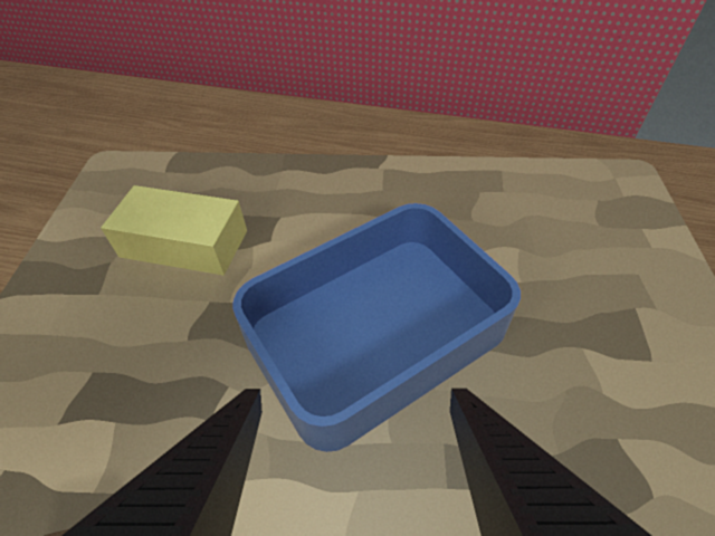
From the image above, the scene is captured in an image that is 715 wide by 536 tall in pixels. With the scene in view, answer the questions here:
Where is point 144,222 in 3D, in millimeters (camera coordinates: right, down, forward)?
(-155, -33, 341)

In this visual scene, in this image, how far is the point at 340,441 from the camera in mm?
260

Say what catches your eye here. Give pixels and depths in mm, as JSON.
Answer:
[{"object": "tray", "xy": [373, 322], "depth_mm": 320}, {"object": "block", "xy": [177, 229], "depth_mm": 337}]

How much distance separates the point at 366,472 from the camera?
0.261 meters

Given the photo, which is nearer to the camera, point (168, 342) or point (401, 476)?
point (401, 476)

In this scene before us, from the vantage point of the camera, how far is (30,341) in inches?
12.54

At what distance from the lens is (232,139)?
18.16 inches

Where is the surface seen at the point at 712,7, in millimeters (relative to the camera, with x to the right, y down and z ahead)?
(1548, -1139, 2053)

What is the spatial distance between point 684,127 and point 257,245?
164.3 centimetres

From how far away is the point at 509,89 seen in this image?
0.694 m

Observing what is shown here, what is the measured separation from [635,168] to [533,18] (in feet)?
1.002

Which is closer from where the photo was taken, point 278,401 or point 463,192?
point 278,401

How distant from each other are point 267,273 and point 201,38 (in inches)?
24.24

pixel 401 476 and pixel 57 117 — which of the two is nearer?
pixel 401 476

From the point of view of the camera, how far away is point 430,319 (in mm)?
320

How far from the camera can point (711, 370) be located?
11.67 inches

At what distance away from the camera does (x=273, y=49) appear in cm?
73.8

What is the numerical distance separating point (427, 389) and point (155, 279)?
0.214m
